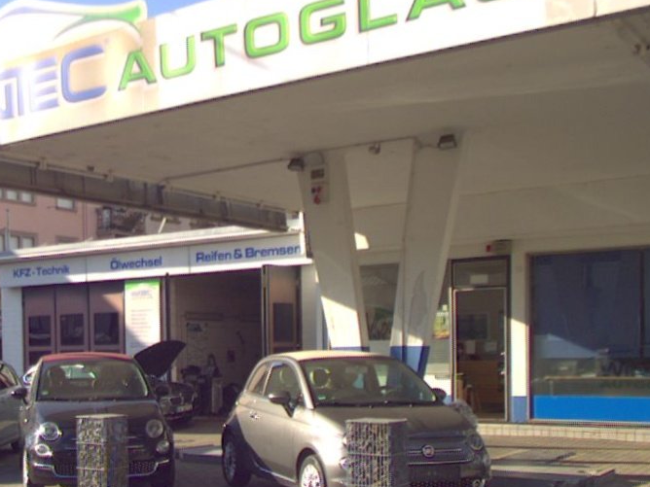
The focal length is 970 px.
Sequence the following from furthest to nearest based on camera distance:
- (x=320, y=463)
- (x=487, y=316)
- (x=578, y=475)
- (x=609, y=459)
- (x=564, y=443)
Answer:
(x=487, y=316), (x=564, y=443), (x=609, y=459), (x=578, y=475), (x=320, y=463)

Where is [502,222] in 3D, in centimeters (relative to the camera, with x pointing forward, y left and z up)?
(1714, -279, 29)

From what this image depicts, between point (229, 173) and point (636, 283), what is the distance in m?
7.05

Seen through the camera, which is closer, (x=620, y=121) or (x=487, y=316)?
(x=620, y=121)

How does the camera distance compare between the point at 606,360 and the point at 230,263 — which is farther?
the point at 230,263

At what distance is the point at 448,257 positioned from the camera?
40.3 ft

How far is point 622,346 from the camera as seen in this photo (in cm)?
1692

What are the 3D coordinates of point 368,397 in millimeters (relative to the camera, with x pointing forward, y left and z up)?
(10576, -438, -1584)

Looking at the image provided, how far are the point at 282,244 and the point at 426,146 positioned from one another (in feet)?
27.3

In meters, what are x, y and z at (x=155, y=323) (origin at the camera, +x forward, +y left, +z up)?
(21.82, 3.82, -1.71)

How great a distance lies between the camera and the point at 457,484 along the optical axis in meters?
8.62

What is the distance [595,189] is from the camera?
16.6 metres

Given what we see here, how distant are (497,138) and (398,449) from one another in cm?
720

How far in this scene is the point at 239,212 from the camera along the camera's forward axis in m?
17.2

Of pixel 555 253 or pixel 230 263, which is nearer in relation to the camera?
pixel 555 253

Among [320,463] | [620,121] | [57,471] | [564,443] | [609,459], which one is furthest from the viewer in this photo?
[564,443]

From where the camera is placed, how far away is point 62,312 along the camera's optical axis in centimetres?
2324

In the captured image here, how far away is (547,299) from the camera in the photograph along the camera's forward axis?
57.4 ft

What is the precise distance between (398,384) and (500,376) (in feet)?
38.7

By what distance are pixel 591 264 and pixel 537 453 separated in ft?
13.0

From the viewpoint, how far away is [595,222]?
16.5m

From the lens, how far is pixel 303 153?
12929 millimetres

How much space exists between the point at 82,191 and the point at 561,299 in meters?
8.40
